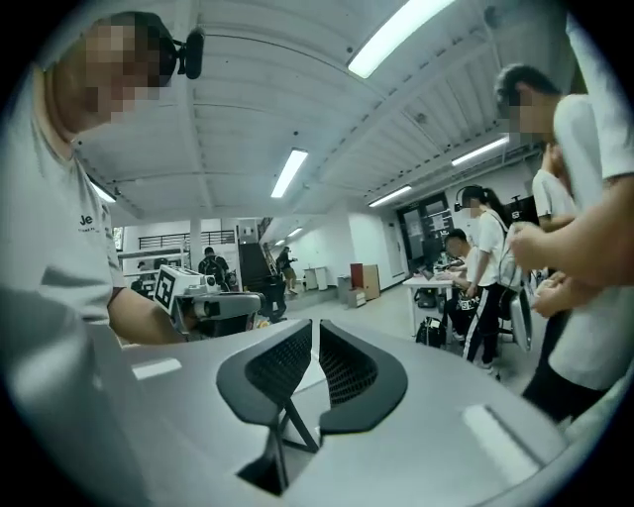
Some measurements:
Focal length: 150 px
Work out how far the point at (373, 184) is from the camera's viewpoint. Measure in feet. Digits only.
11.4

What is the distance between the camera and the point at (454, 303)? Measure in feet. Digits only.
3.7

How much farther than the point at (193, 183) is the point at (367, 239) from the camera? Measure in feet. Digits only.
6.2

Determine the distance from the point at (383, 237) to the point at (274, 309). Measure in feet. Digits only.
11.9

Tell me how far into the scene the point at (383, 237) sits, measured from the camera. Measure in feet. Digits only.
14.3

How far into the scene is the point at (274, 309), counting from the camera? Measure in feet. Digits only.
8.4

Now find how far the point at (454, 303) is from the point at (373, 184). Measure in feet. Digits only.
10.4

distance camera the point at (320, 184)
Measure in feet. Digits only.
9.6

